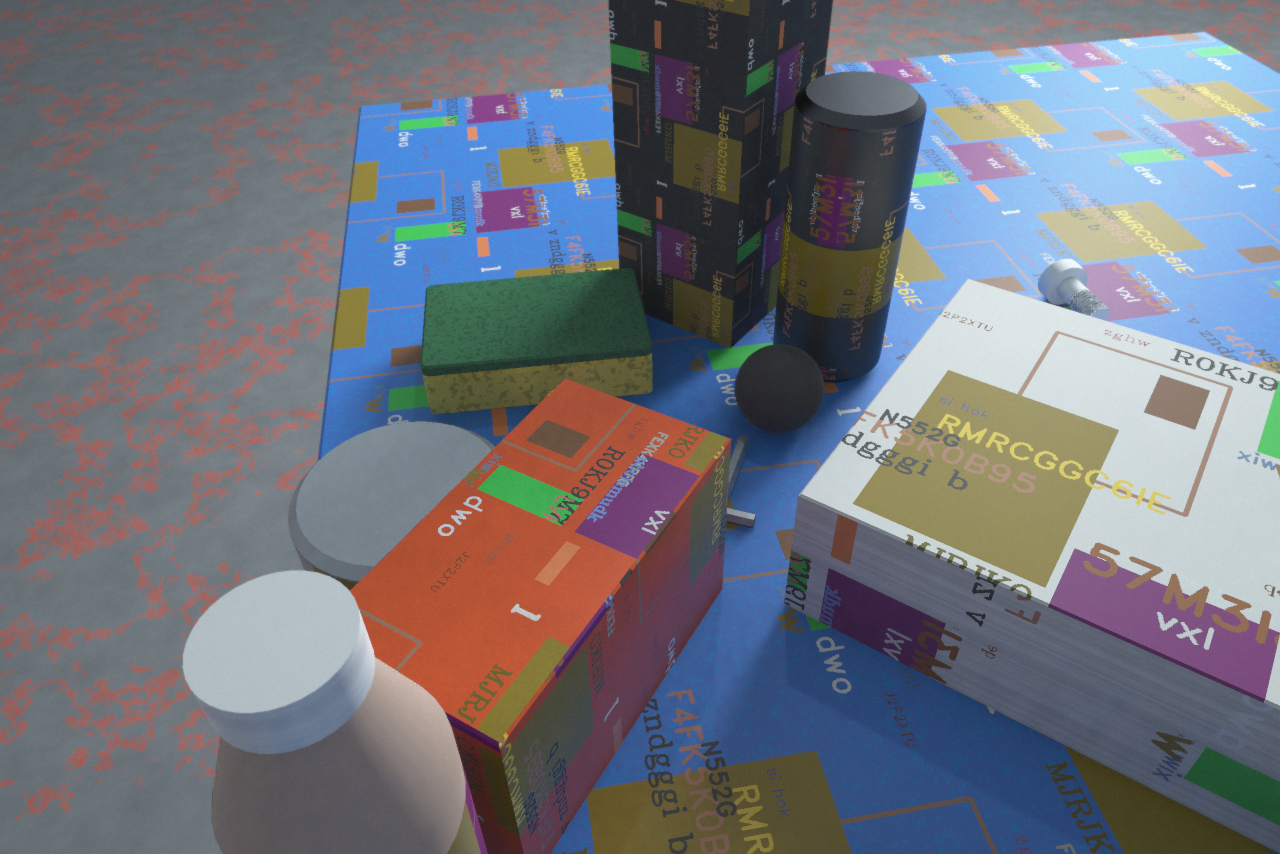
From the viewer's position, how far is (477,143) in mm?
663

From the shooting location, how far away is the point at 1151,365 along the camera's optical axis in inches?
14.43

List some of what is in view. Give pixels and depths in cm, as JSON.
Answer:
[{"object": "box", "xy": [555, 598], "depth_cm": 26.3}, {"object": "bolt", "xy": [1070, 289], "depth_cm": 48.6}]

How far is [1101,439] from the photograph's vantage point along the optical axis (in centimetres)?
33.6

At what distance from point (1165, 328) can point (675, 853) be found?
372 millimetres

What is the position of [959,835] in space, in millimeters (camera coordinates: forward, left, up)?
(292, -99, -126)

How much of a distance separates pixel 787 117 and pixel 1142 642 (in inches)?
10.61

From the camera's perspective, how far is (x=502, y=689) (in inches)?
9.52

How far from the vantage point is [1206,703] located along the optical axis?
10.58 inches

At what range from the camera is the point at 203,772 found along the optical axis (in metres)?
1.05

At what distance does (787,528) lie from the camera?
1.272 ft

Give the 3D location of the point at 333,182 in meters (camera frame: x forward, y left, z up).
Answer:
(2.105, 0.683, 0.545)

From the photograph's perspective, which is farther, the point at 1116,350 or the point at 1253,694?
the point at 1116,350

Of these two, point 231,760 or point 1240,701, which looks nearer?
point 231,760

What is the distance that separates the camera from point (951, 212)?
22.75 inches

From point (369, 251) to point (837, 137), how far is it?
0.30 metres

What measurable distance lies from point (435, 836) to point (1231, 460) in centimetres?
29.0

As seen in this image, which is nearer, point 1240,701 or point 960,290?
point 1240,701
